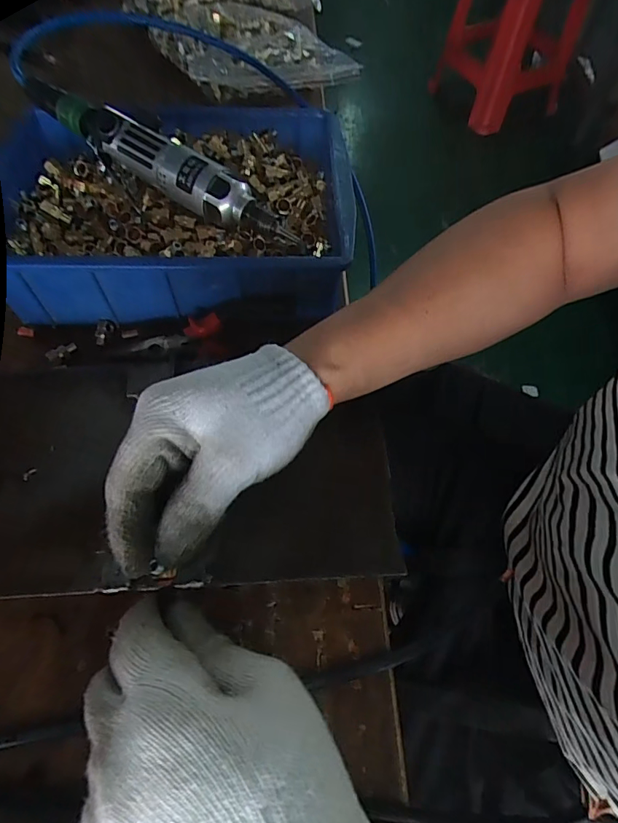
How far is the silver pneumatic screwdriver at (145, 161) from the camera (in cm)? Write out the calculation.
Opposite edges: (25, 81), (299, 244)
Real size across the line of sight ≈ 25.6 cm
Apparent size = √((299 − 25)² + (244 − 81)²) = 319 px
Focal length ≈ 460 px
Depth = focal length × real size / apparent size = 460 × 25.6 / 319 = 36.9 cm
